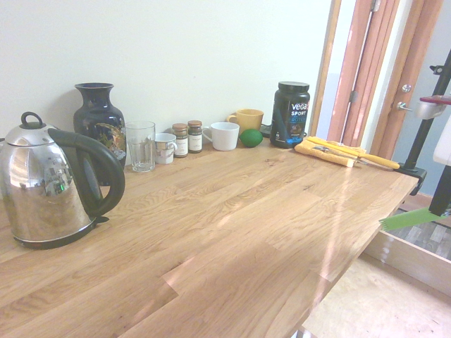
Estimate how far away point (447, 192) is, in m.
0.412
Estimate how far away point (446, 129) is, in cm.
33.5
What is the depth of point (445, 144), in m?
0.337
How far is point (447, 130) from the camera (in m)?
0.334
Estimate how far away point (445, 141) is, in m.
0.337
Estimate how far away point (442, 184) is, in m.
0.414
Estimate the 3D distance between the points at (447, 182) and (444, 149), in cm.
10.2
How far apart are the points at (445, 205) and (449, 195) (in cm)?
1.9
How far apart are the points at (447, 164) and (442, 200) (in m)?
0.111
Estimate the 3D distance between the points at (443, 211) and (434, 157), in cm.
13.3
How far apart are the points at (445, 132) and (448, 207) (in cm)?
15.4
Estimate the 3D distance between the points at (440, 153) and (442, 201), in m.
0.125
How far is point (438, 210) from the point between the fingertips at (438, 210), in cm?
1.2
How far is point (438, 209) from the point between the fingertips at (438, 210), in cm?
1.3
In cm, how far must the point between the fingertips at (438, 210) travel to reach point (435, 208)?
1.4
